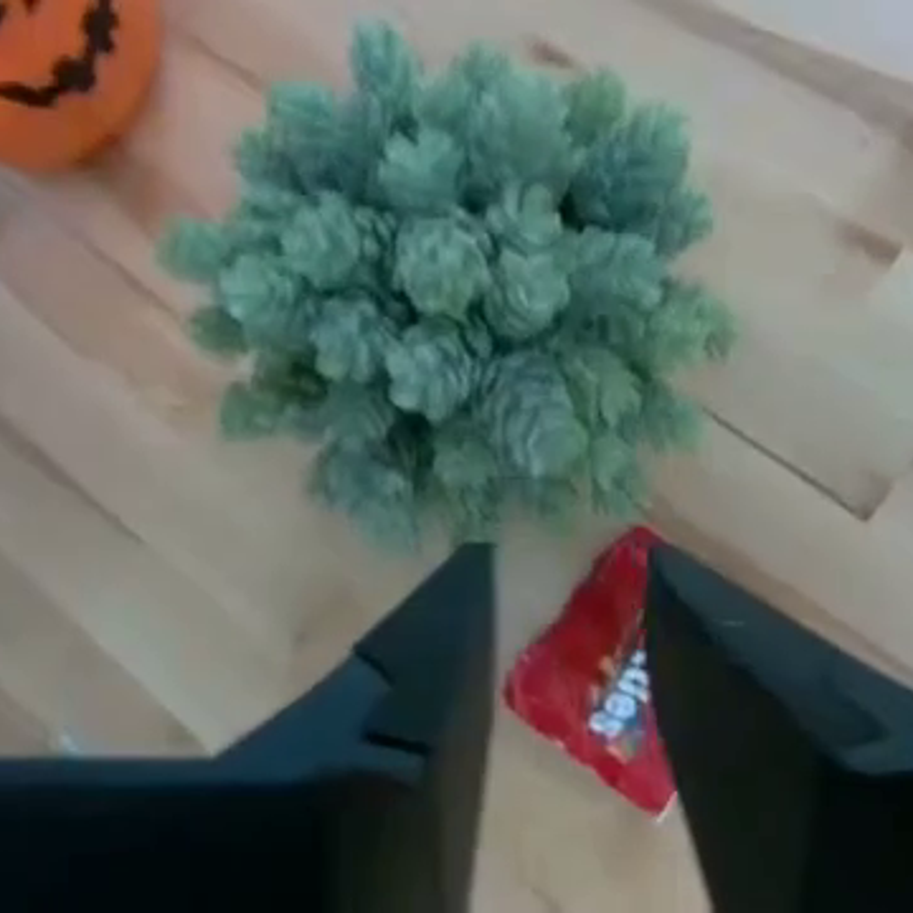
gripper tip distance to the red packet at 604,675 = 19 centimeters
